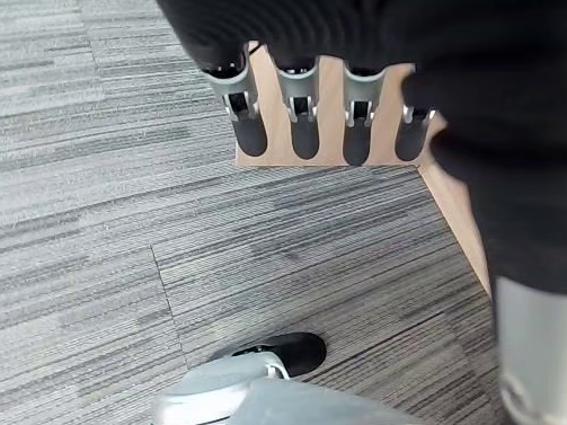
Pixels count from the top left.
(1) Depth of the spot at pixel x=276, y=175 from the viewer?
Options: 23.8 in | 12.9 in
Solution: 23.8 in
(2) please estimate depth for the spot at pixel x=89, y=395
Options: 10.4 in | 17.6 in
Solution: 17.6 in
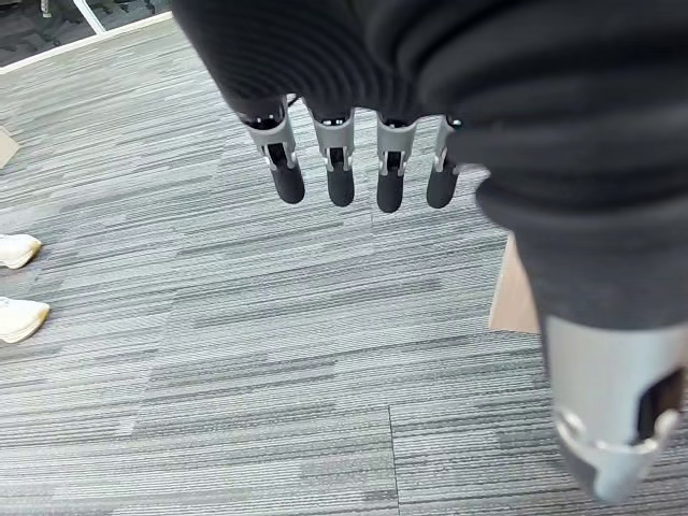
(3) Depth of the spot at pixel x=524, y=395 from the viewer?
Options: 31.9 in | 9.0 in | 16.9 in | 60.1 in
Solution: 16.9 in
(4) please estimate depth for the spot at pixel x=509, y=350
Options: 18.3 in | 9.1 in
Solution: 18.3 in
